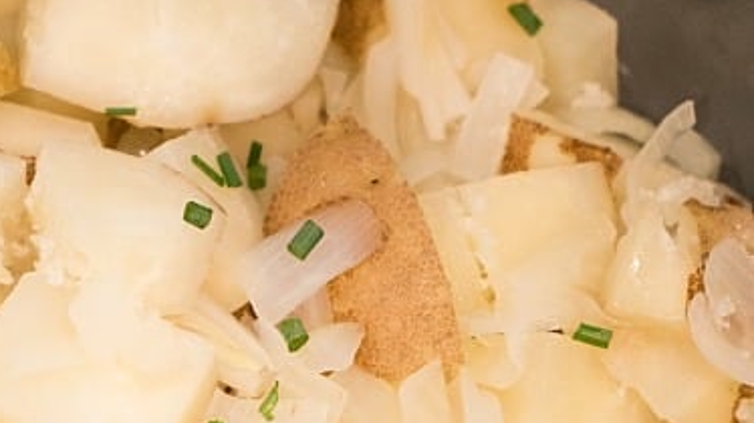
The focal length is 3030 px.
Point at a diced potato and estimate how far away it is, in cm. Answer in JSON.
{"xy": [164, 23], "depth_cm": 50.3}
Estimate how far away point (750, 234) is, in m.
0.50
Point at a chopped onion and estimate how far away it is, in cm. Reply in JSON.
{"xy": [315, 266], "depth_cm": 49.2}
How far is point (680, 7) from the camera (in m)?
0.52
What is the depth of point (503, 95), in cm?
52.0
